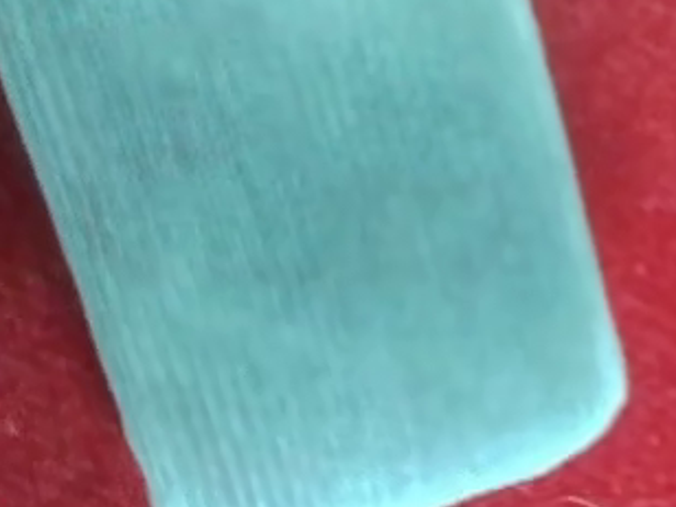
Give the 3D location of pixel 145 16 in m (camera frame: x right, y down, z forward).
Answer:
(-0.018, -0.022, 0.129)

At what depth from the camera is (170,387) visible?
13.6 centimetres

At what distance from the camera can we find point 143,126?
13.1 cm

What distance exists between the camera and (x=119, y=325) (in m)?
0.135

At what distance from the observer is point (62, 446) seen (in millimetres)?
163

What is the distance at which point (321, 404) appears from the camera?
0.138 metres

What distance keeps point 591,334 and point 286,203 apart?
3.6 centimetres

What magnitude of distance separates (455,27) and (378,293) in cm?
2.8

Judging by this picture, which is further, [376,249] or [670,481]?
[670,481]

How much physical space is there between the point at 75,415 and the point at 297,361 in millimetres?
38

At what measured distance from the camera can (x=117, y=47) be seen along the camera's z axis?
130mm

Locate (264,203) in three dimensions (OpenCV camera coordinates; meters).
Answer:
(-0.007, -0.005, 0.134)

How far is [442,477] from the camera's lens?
14.2 cm

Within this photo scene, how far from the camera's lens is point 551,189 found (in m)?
0.139

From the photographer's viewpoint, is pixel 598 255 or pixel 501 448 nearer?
pixel 501 448

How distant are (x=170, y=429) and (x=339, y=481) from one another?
0.059 ft

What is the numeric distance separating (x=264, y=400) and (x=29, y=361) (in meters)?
0.037

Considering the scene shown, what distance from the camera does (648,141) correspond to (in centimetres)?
16.7

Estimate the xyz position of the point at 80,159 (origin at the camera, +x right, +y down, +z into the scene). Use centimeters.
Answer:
(-2.4, -0.9, 13.1)
